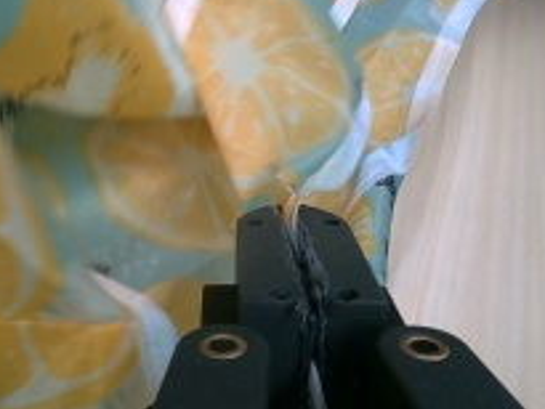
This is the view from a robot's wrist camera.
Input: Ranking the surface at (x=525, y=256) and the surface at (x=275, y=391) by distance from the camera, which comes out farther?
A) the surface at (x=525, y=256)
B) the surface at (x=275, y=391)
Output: A)
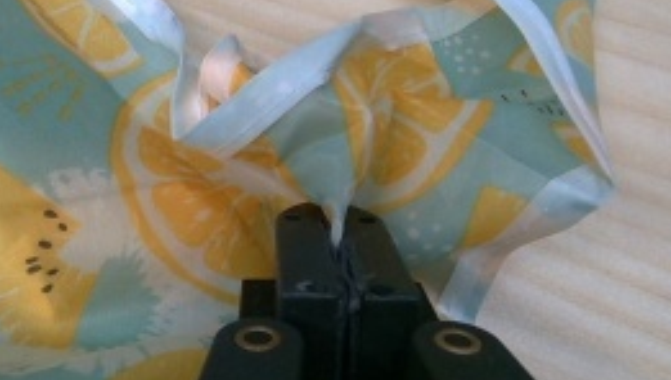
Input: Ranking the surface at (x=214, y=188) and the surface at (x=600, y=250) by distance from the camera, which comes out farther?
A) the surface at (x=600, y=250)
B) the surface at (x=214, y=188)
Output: A)
